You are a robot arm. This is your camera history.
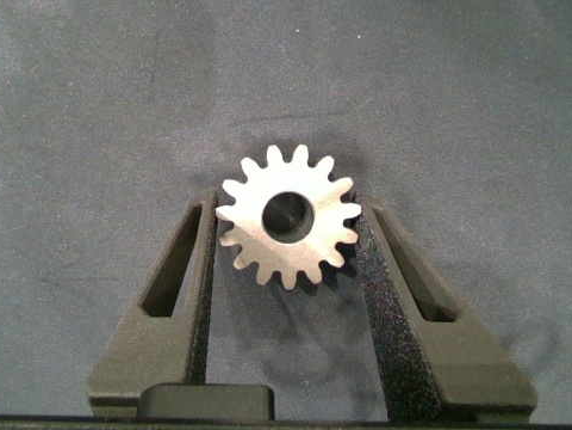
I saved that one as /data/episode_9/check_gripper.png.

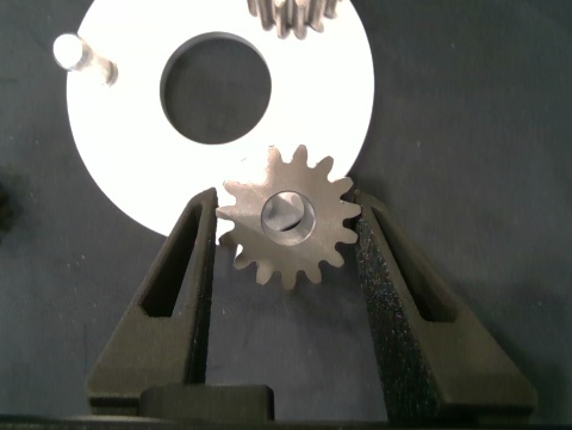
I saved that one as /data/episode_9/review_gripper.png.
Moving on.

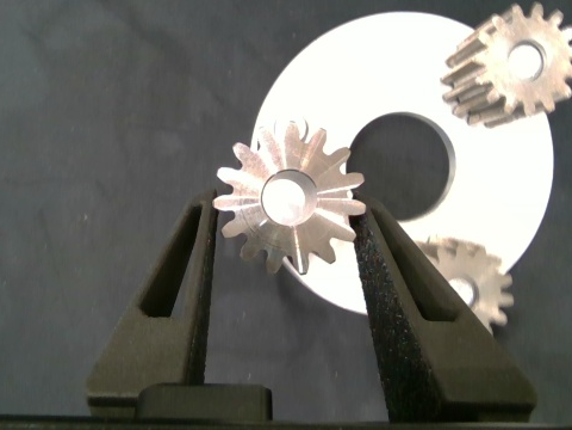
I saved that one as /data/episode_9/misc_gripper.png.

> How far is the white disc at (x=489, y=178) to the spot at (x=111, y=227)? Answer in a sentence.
The vector from the white disc at (x=489, y=178) to the spot at (x=111, y=227) has a length of 7.1 inches.
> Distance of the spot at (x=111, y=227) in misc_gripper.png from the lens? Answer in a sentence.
The spot at (x=111, y=227) in misc_gripper.png is at a depth of 7.1 inches.
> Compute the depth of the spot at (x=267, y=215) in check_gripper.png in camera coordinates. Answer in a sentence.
In camera coordinates, the spot at (x=267, y=215) in check_gripper.png has a depth of 5.1 inches.
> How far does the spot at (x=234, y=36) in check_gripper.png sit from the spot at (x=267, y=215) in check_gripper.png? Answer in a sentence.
The 3D distance between the spot at (x=267, y=215) in check_gripper.png and the spot at (x=234, y=36) in check_gripper.png comes to 2.4 inches.
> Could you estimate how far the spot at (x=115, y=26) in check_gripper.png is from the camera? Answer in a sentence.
The z-distance from the camera to the spot at (x=115, y=26) in check_gripper.png is 4.9 inches.
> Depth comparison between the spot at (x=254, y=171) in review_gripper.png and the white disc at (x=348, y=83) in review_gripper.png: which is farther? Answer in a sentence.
Comparing the white disc at (x=348, y=83) in review_gripper.png and the spot at (x=254, y=171) in review_gripper.png, the more distant object is the white disc at (x=348, y=83) in review_gripper.png.
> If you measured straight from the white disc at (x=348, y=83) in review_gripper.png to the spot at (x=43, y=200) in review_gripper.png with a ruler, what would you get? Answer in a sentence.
The segment joining the white disc at (x=348, y=83) in review_gripper.png and the spot at (x=43, y=200) in review_gripper.png has a length of 6.0 inches.
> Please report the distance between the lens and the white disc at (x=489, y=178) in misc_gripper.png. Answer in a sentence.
The range from the camera to the white disc at (x=489, y=178) in misc_gripper.png is 7.3 inches.
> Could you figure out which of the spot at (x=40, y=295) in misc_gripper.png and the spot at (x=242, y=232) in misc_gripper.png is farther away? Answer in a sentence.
From the camera's viewpoint, the farther of the spot at (x=40, y=295) in misc_gripper.png and the spot at (x=242, y=232) in misc_gripper.png is the spot at (x=40, y=295) in misc_gripper.png.
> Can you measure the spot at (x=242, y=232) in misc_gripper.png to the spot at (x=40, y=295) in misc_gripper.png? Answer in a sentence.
The 3D distance between the spot at (x=242, y=232) in misc_gripper.png and the spot at (x=40, y=295) in misc_gripper.png comes to 5.3 inches.
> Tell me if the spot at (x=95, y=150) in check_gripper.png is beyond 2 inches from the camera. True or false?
true
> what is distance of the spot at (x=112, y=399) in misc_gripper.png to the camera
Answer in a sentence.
The spot at (x=112, y=399) in misc_gripper.png lies at roughly 2.4 inches from the camera.
